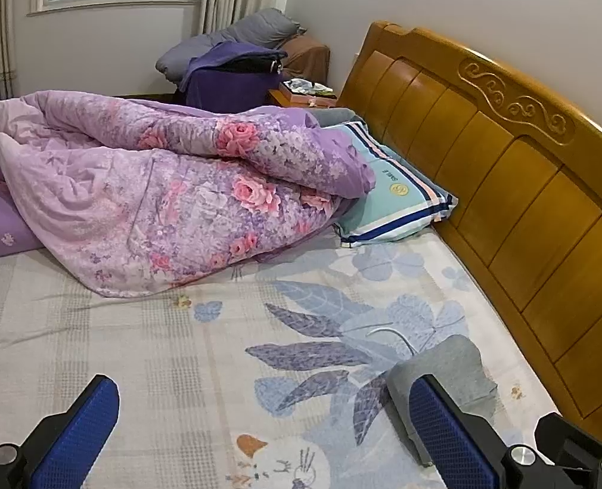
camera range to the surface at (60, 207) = 29.3in
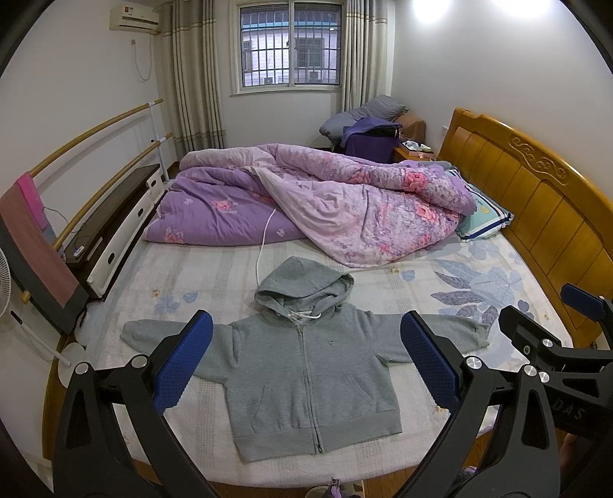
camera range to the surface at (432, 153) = 75.6in
